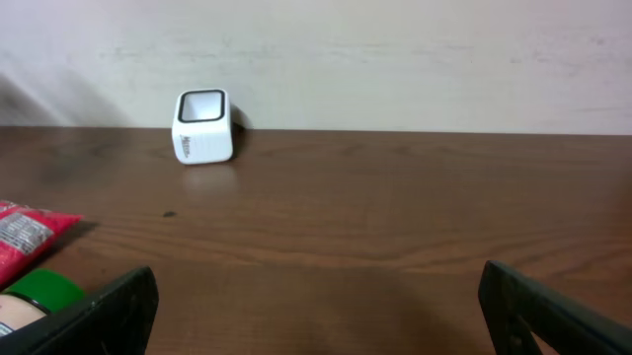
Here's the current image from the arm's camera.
Estimate how far the white barcode label at [25, 233] sits to the left or right of the gripper tips.
A. 28.6cm to the left
B. 28.6cm to the right
Answer:
A. 28.6cm to the left
Depth to the white barcode label at [25, 233], please.
A. 54.7cm
B. 95.2cm
C. 31.4cm
Answer:
C. 31.4cm
